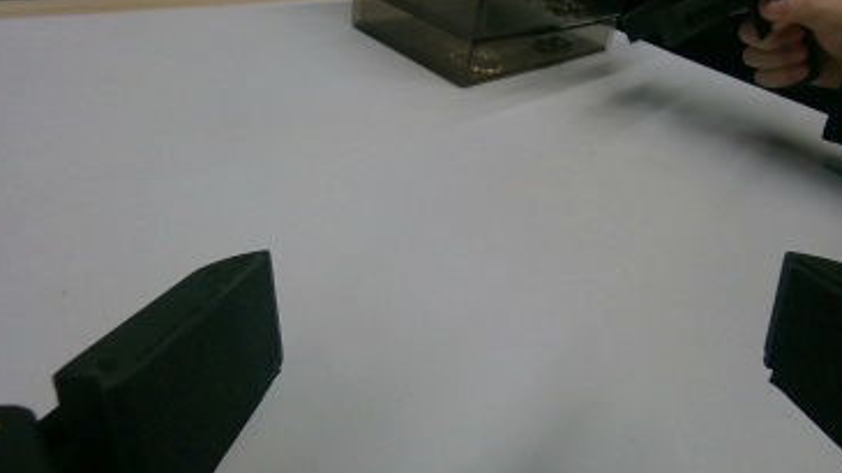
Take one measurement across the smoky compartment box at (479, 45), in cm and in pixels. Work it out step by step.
Real size ≈ 19.3 cm
Endpoints: (363, 31), (573, 57)
Size in pixels = sqrt((573 - 363)^2 + (57 - 31)^2) = 212 px
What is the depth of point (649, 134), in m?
0.39
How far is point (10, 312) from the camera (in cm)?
16.5
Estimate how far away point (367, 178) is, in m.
0.27
